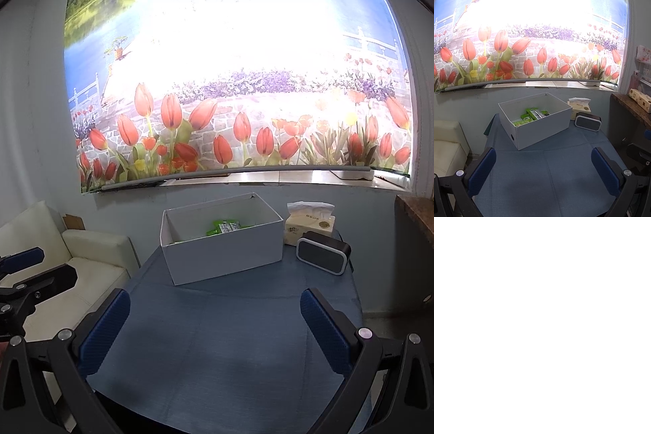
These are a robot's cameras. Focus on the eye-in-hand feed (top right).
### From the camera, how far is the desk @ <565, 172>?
0.352 m.

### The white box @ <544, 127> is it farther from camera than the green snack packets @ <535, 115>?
No

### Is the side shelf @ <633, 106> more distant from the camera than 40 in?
No

